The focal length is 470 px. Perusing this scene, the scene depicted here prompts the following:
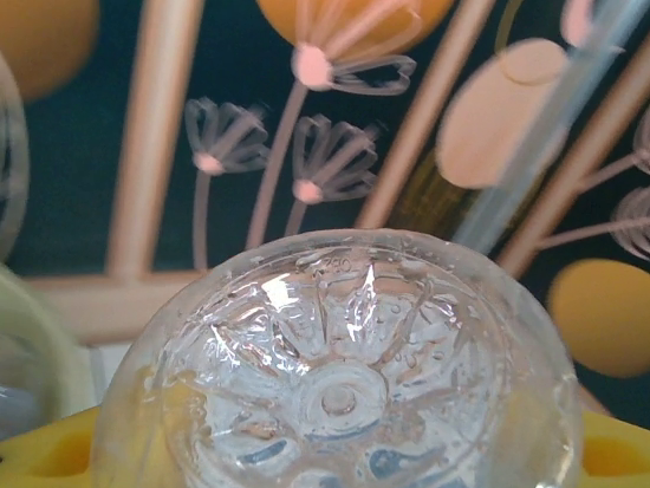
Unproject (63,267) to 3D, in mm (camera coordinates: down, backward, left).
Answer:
(27, -534, 298)

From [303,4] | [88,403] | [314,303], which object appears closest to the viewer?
[314,303]

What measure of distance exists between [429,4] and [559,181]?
39.1 centimetres

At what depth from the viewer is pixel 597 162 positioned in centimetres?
70.9

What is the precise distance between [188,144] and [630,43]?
63.9 cm

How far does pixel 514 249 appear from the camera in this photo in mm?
833

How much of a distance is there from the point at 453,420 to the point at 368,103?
55.6cm

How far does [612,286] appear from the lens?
696mm

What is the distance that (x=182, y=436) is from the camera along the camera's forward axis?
7.0cm

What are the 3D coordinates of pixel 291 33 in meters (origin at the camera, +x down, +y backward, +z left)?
(-0.219, -0.483, 0.035)

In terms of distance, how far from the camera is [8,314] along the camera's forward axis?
0.948ft

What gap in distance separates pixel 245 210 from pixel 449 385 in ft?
1.799

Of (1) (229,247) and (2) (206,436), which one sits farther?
(1) (229,247)

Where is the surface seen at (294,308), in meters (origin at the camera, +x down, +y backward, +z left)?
(0.012, -0.085, 0.005)

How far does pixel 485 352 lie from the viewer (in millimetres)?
76

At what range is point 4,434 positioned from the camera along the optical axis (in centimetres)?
22.5

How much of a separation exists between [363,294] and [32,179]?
1.565 feet

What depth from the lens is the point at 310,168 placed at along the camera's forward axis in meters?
0.610

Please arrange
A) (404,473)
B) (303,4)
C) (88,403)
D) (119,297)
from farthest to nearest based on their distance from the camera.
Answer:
(119,297) > (303,4) > (88,403) > (404,473)

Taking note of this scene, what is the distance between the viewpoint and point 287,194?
62.0cm

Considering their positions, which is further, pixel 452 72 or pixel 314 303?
pixel 452 72

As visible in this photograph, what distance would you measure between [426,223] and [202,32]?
0.497 meters
